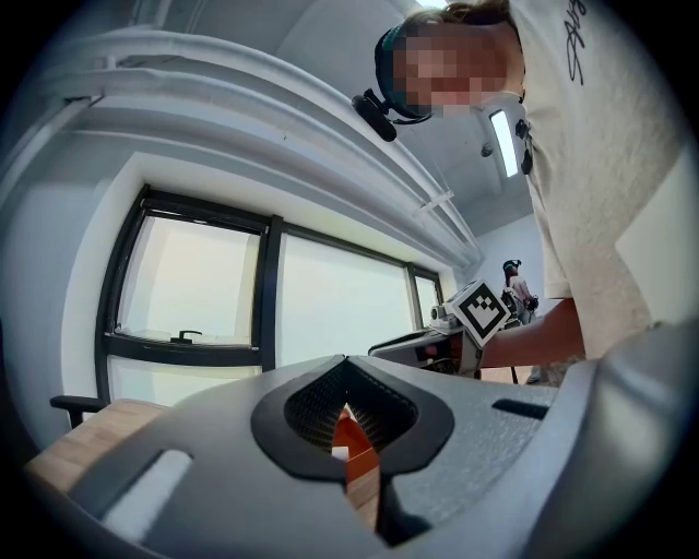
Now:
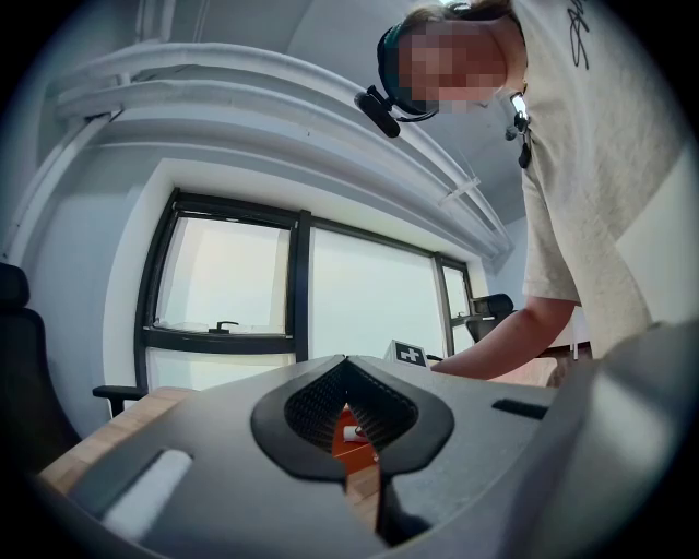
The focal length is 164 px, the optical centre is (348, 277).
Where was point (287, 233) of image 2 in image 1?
[257, 238]
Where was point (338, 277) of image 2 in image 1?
[308, 286]
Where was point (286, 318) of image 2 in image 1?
[253, 328]
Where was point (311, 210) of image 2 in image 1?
[283, 215]
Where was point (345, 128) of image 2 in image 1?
[323, 134]
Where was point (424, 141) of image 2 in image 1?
[401, 153]
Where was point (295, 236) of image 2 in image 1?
[265, 241]
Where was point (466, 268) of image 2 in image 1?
[438, 278]
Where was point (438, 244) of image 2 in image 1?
[411, 254]
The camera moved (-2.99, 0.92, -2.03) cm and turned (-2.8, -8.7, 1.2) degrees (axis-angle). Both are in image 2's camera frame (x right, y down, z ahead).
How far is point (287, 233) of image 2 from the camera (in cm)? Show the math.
Same point in image 1: (257, 238)
Lens distortion: too large to triangulate
Depth by eye ≈ 114.3 cm
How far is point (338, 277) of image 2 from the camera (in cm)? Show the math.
Same point in image 1: (308, 286)
Lens distortion: small
With the camera's turn undone = (308, 286) rotated by (2.8, 8.7, -1.2) degrees = (334, 278)
Shift in x = 334 - 338 = -4 px, too small to triangulate
Depth by eye ≈ 125.9 cm
